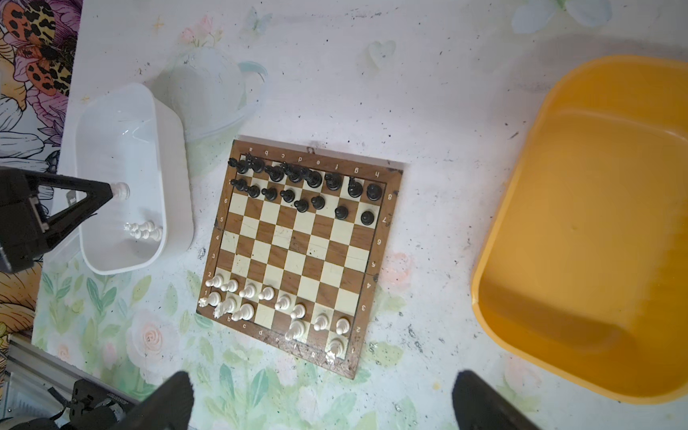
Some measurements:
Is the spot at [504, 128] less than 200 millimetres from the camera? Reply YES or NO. NO
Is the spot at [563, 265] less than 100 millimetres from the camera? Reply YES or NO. NO
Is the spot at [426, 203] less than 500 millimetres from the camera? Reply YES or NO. YES
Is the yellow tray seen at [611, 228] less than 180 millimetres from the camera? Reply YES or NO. NO
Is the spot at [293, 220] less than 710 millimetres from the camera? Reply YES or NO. YES
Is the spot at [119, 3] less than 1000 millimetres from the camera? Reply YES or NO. YES
